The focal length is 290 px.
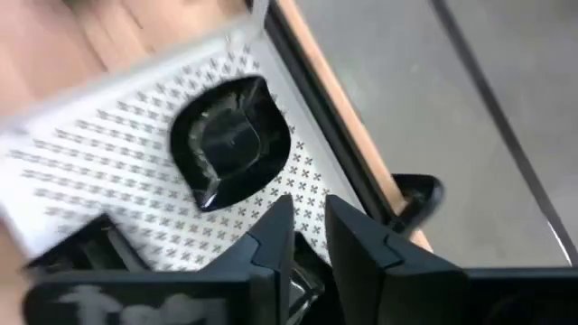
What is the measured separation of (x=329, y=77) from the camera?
10.25 inches

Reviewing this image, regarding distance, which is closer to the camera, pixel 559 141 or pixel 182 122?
pixel 182 122

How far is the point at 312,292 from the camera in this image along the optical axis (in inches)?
9.24

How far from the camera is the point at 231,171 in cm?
22.1

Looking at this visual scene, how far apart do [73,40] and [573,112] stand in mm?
2005

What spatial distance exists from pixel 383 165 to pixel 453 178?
1166 millimetres

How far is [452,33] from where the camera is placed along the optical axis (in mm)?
1331

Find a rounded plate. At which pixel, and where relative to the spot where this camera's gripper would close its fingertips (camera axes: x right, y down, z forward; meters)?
(229, 140), offset (-0.054, -0.034, 0.114)

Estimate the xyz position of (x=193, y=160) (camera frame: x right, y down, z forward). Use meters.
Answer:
(-0.069, -0.001, 0.216)

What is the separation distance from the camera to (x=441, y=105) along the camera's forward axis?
128.0 cm

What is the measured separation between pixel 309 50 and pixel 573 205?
1.79 metres

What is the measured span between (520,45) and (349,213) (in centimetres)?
182.9

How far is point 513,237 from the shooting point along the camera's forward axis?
4.269 ft

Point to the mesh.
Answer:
(107, 154)

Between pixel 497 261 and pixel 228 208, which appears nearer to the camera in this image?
pixel 228 208

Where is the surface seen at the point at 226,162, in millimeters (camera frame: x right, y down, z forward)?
(-46, 1, 221)

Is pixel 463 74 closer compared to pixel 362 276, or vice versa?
pixel 362 276

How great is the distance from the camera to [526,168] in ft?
4.44

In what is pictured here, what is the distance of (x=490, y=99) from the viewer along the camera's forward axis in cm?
134.5
